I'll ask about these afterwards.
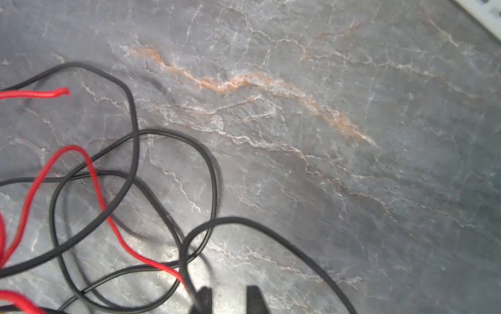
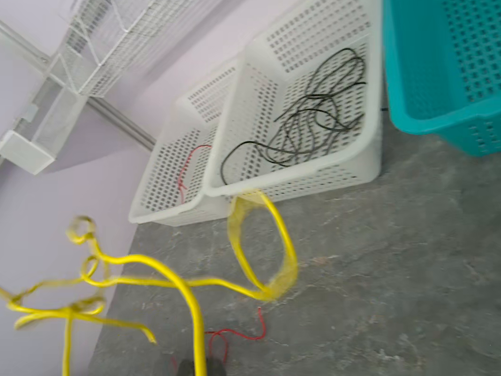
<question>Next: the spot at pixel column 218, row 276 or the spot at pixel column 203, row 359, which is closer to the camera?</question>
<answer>spot at pixel column 203, row 359</answer>
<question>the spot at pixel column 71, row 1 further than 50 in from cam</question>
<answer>No</answer>
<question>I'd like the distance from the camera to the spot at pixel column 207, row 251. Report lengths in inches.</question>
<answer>23.3</answer>
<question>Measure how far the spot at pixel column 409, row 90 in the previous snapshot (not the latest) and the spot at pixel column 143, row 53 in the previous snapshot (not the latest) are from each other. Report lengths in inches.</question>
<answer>7.1</answer>
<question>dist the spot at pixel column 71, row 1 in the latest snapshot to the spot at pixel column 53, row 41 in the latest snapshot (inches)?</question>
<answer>5.7</answer>
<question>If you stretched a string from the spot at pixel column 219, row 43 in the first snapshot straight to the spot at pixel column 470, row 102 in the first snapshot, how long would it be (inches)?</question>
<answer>6.5</answer>
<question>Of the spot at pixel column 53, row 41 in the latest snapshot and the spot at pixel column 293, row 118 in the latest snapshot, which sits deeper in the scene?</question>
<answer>spot at pixel column 53, row 41 in the latest snapshot</answer>
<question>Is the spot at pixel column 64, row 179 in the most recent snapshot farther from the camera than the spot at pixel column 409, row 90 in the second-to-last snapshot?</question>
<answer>Yes</answer>
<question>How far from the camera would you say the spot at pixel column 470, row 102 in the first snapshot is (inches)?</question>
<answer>6.8</answer>
